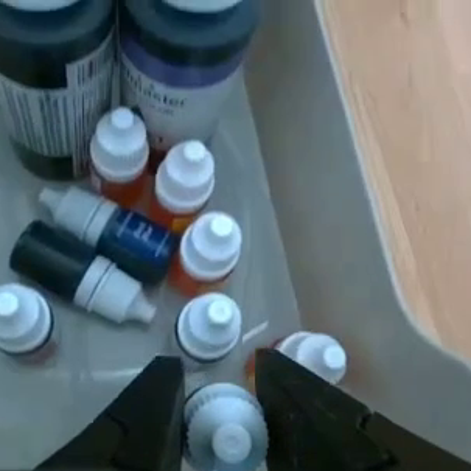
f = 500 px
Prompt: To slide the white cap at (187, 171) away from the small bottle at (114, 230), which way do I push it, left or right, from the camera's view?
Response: right

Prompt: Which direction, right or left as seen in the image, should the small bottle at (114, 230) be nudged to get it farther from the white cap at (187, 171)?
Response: left

